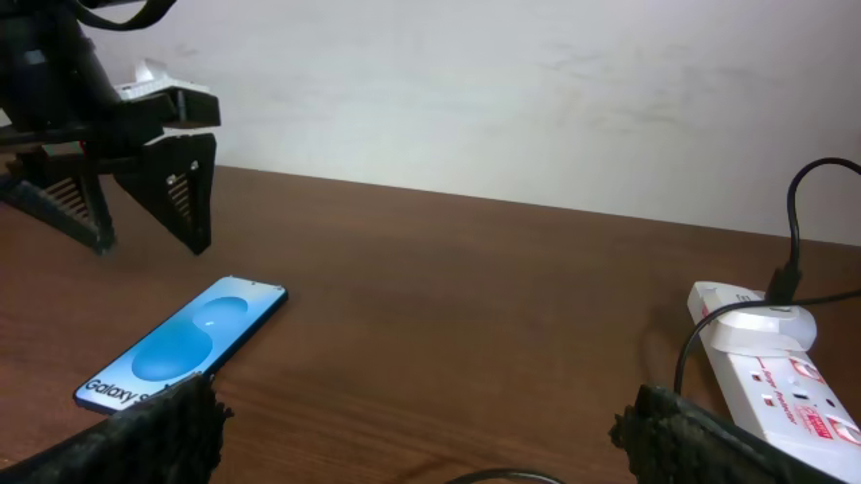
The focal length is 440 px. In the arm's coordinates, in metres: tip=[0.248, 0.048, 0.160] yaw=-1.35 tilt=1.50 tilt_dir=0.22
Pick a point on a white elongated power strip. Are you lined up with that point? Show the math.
White elongated power strip: at (784, 405)
Spot straight below the gripper: below the picture
Offset right in the picture ≈ 0.235 m
Offset up in the picture ≈ 0.130 m
Picture right, in the arm's axes = (cos(yaw), sin(yaw)) = (cos(-1.35), sin(-1.35)) = (0.219, -0.976)
Picture up, in the arm's axes = (-sin(yaw), cos(yaw)) = (0.976, 0.219)
Move = offset right × picture right + offset up × picture up = 0.235 × (0.219, -0.976) + 0.130 × (0.976, 0.219) = (0.178, -0.201) m
Target = tip + move = (0.248, 0.048) + (0.178, -0.201) = (0.426, -0.153) m
Distance to move = √(0.178² + (-0.201)²) = 0.268 m
Lined up (within 0.02 m)? 0.268 ≥ 0.02, so no
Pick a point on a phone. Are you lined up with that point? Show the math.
Phone: at (186, 348)
Spot straight below the gripper: below the picture
Offset right in the picture ≈ -0.183 m
Offset up in the picture ≈ 0.188 m
Picture right, in the arm's axes = (cos(yaw), sin(yaw)) = (cos(-1.35), sin(-1.35)) = (0.219, -0.976)
Picture up, in the arm's axes = (-sin(yaw), cos(yaw)) = (0.976, 0.219)
Move = offset right × picture right + offset up × picture up = -0.183 × (0.219, -0.976) + 0.188 × (0.976, 0.219) = (0.143, 0.220) m
Target = tip + move = (0.248, 0.048) + (0.143, 0.220) = (0.391, 0.268) m
Distance to move = √(0.143² + 0.220²) = 0.262 m
Lined up (within 0.02 m)? 0.262 ≥ 0.02, so no
